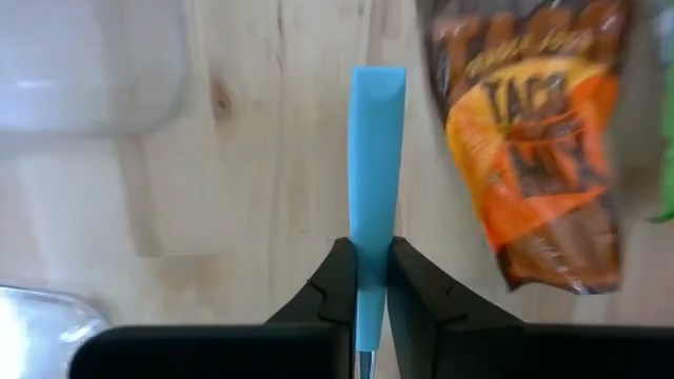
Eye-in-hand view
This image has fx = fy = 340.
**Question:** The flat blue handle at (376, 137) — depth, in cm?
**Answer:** 9

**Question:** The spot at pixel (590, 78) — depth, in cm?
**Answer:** 14

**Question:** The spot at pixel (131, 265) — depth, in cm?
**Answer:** 16

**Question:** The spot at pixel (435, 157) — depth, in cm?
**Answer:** 15

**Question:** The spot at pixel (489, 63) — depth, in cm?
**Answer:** 14

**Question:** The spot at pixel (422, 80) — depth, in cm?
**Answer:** 14

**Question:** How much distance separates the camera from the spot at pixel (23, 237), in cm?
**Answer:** 16

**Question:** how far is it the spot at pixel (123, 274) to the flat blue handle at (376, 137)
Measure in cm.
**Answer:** 14

